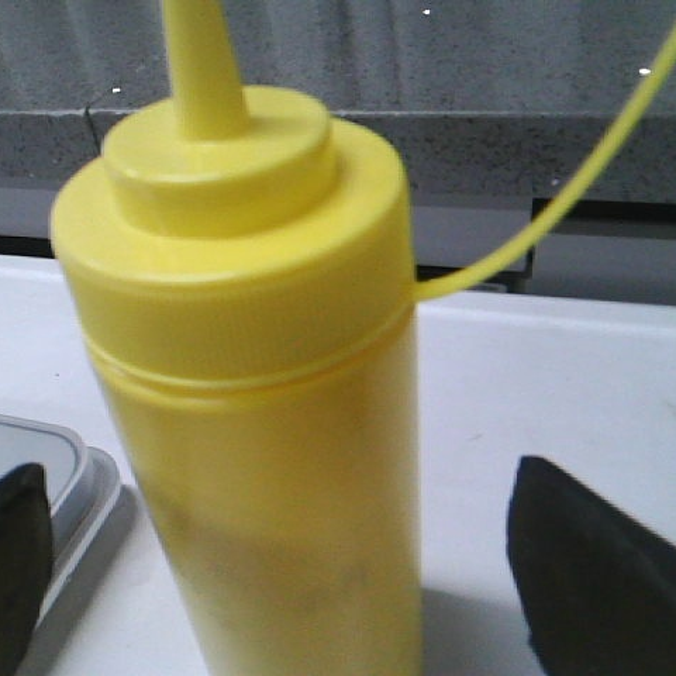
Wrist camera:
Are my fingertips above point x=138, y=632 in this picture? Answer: Yes.
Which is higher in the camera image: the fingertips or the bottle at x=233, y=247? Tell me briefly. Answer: In the camera image, the bottle at x=233, y=247 appears higher than the fingertips.
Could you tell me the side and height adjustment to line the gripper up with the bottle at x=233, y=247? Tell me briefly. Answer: It needs 0.4 inches left and 1.8 inches up.
